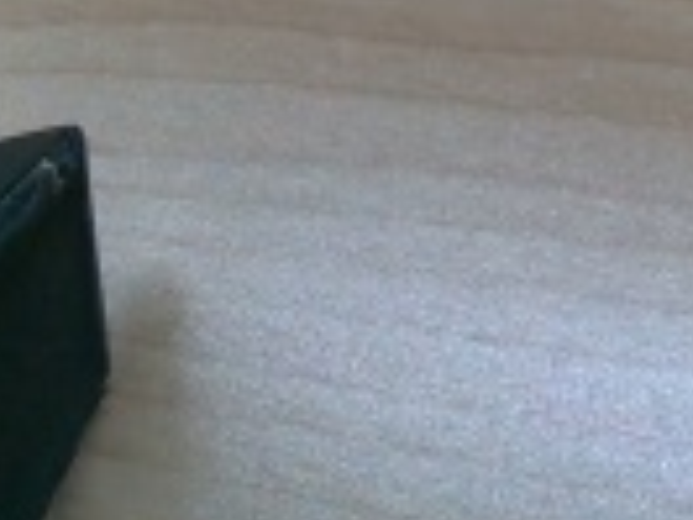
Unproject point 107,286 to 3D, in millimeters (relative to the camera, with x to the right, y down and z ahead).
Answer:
(-22, 2, 111)

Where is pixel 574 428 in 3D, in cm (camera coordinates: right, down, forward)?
(2.0, 1.5, 10.1)

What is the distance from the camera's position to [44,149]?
0.085 m

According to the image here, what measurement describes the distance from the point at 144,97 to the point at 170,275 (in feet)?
0.064

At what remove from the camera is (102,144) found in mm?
116

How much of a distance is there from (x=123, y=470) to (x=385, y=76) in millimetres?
44

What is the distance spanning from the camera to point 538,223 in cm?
10.8

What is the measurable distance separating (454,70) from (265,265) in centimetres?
2.7

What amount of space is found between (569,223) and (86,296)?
1.75 inches

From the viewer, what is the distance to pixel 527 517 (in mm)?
99

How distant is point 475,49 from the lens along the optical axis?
0.377 ft

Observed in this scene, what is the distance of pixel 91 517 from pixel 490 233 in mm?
43

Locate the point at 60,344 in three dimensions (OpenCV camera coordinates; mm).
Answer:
(-20, 6, 84)

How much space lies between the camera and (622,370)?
4.01 inches

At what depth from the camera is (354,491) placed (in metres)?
0.101

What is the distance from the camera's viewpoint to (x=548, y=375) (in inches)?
4.03

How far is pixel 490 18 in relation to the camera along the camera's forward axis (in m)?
0.116

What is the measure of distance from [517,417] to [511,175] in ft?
0.076
